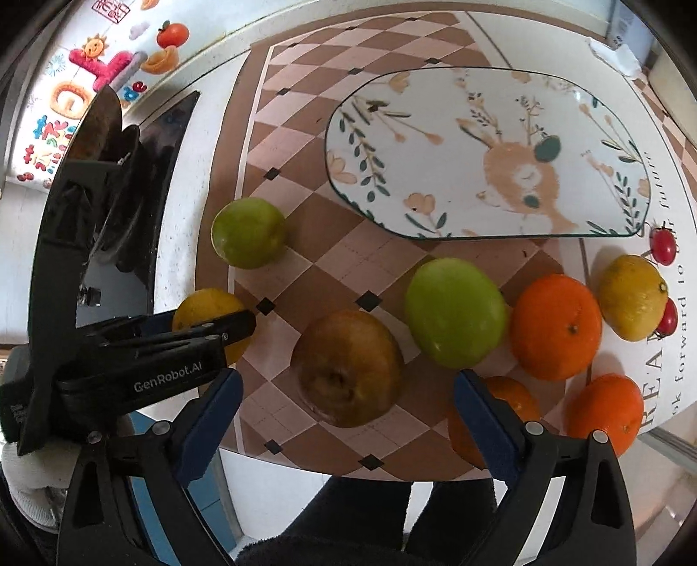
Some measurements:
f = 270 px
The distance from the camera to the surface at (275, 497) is 1023 millimeters.
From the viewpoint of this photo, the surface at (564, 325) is 104 millimeters away.
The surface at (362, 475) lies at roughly 173 millimeters from the camera.
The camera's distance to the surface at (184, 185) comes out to 264 millimeters.
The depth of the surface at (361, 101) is 177 millimeters.
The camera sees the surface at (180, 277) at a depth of 248 millimeters.
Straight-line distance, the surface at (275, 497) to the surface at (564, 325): 1428 millimeters.
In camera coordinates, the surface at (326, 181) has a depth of 204 millimeters.
